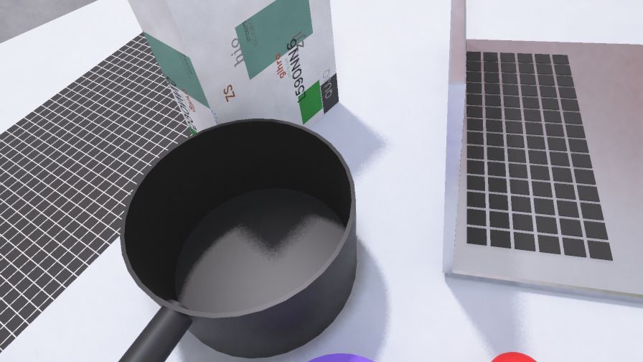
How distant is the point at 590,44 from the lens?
504mm

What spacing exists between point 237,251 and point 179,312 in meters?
0.128

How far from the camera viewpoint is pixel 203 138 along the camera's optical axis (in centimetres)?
36.2

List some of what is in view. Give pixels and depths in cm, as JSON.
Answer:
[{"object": "pot", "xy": [242, 240], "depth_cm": 39.8}, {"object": "laptop", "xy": [545, 164], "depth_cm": 40.6}]

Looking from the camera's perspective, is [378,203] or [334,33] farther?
[334,33]

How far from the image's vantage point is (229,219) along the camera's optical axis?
41.3cm

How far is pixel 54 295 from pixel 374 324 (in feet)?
0.934

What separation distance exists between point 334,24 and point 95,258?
421 mm

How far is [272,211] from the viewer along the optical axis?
41.4cm

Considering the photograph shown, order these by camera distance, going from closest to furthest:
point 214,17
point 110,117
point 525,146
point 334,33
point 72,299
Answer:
point 214,17 → point 72,299 → point 525,146 → point 110,117 → point 334,33

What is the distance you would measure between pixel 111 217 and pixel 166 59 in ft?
0.593

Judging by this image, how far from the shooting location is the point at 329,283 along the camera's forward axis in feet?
0.954

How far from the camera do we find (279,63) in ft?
1.292

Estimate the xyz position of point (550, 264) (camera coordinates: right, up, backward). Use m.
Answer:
(0.183, -0.067, -0.346)

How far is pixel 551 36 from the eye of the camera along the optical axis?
0.539 m

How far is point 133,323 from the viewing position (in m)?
0.363

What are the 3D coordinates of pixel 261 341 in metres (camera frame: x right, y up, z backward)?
(-0.042, -0.113, -0.303)

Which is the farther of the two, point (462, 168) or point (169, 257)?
point (462, 168)
